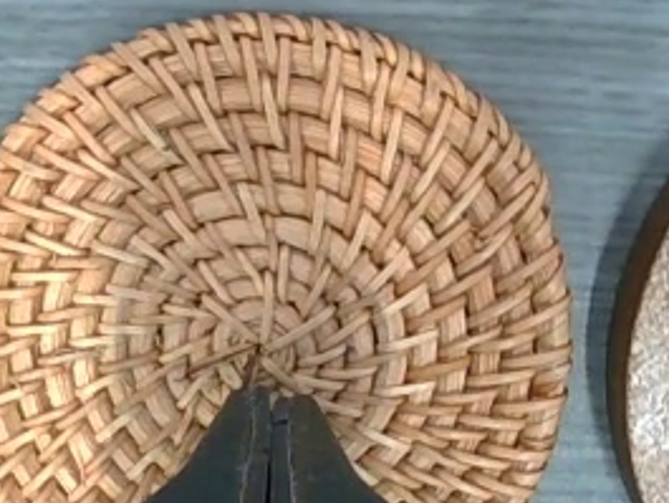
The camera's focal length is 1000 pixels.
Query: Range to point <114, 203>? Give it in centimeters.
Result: 14.4 cm
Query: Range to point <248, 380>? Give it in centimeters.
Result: 14.7 cm
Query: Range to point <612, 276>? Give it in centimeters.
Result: 15.4 cm
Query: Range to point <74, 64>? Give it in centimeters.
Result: 14.9 cm
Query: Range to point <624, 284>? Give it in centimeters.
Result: 15.1 cm
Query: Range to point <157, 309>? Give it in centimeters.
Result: 14.6 cm
